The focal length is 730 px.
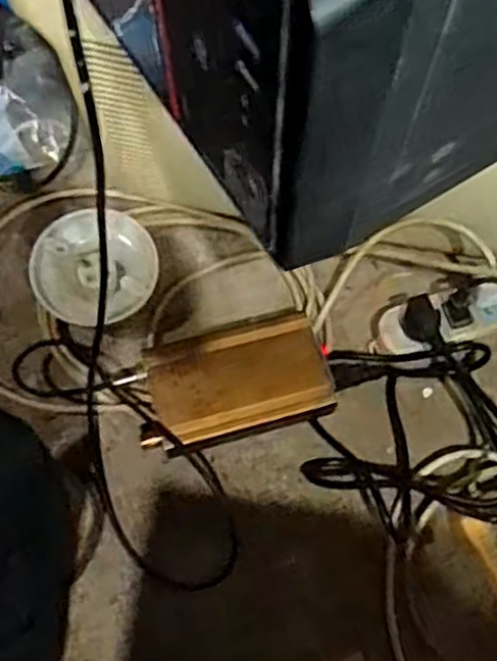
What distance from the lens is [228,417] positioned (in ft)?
1.925

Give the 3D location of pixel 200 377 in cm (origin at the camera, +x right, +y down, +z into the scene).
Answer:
(-3.9, 3.9, 59.5)

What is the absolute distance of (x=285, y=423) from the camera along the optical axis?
60.2cm

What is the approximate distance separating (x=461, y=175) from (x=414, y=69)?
125 millimetres

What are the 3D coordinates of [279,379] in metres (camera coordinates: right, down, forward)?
(0.025, 0.040, 0.593)

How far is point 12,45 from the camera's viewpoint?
2.392 ft

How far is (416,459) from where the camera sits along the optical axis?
62.1 cm

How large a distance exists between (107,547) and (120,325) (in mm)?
192

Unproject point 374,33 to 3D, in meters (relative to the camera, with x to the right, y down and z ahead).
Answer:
(0.034, -0.079, 0.197)

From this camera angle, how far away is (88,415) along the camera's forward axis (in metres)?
0.637

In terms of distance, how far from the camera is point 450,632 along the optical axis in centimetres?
55.9

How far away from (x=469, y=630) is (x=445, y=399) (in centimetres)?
18.9

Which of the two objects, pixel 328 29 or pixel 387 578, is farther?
pixel 387 578

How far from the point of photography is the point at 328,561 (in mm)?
594

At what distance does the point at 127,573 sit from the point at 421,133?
0.455 metres

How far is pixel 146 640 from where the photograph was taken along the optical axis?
0.578m

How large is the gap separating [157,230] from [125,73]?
19.6 centimetres

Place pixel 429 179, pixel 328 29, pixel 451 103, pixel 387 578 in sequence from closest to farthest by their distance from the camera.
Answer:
pixel 328 29 → pixel 451 103 → pixel 429 179 → pixel 387 578

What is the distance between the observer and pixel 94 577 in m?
0.597

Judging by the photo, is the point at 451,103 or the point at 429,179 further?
the point at 429,179

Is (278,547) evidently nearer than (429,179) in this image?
No

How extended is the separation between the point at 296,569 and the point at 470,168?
1.240 feet

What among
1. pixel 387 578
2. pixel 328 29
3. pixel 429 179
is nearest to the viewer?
pixel 328 29
